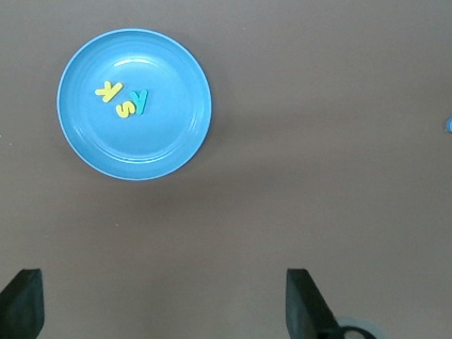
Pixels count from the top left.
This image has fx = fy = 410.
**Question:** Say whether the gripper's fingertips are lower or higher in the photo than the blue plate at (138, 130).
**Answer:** The gripper's fingertips are lower in the photo.

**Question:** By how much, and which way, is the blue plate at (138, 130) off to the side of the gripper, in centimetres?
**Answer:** Looks like 6.3 centimetres to the left.

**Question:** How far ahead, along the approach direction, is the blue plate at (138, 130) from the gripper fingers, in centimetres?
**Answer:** Something like 39.2 centimetres.

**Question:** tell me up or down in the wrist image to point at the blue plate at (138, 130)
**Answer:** Camera frame says up.

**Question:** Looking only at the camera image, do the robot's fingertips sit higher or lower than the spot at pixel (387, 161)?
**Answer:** In the camera image, the robot's fingertips appear lower than the spot at pixel (387, 161).

